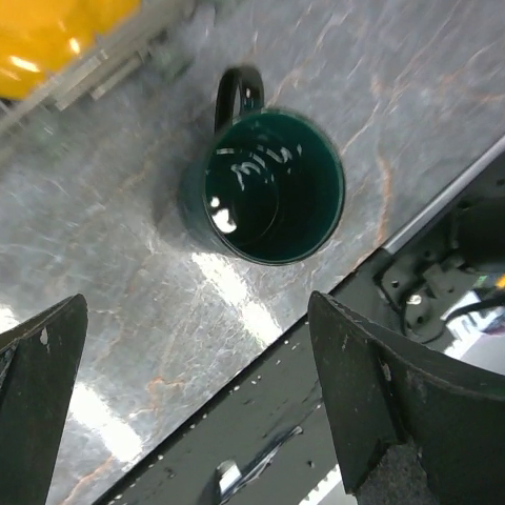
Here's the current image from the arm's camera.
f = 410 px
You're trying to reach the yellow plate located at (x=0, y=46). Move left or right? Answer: Left for the yellow plate.
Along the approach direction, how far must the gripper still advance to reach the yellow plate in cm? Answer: The yellow plate: 16.9 cm.
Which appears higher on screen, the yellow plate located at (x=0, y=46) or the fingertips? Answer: In the picture, the yellow plate located at (x=0, y=46) appears higher than the fingertips.
